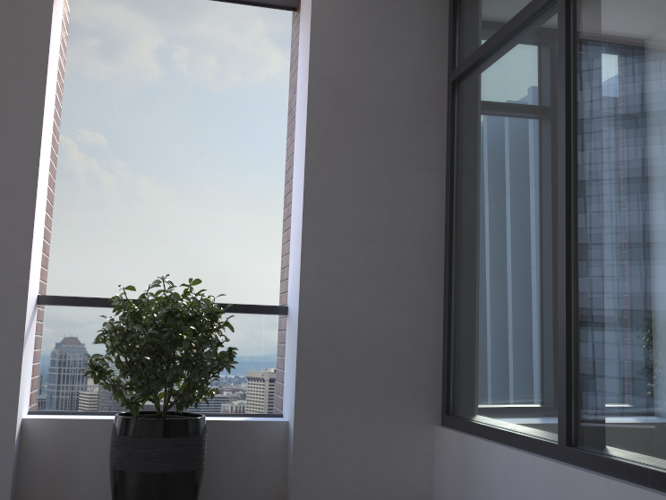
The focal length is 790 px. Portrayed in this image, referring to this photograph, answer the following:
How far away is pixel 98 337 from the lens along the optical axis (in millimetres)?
3570

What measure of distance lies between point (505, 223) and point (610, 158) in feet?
2.87

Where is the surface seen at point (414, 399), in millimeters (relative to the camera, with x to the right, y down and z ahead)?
(425, 780, 4156)

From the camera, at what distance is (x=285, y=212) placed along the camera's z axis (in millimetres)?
4709

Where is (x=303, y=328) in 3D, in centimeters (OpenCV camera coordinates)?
(-15, 40, 407)

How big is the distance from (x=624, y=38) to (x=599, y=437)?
1392 mm

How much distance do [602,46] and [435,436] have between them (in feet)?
7.17

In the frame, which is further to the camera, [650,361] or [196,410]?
[196,410]

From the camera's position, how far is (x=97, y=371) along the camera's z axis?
3.62 meters

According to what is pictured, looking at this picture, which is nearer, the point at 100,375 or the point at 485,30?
the point at 100,375

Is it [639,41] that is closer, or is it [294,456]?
[639,41]

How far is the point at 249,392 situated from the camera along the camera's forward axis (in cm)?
432

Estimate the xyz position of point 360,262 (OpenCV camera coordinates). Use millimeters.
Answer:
(144, 63, 4173)

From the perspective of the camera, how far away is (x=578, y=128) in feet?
9.88

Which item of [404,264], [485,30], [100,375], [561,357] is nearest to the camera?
[561,357]

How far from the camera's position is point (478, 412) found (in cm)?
378

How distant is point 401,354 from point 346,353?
0.97 feet

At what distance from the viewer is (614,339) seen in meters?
2.70

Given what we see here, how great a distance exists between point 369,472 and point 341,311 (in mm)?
831

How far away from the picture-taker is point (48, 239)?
4.40 meters

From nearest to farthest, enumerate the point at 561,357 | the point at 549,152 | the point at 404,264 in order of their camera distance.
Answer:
the point at 561,357 → the point at 549,152 → the point at 404,264

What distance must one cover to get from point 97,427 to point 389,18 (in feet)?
8.66

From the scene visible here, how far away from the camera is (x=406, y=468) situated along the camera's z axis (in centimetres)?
411
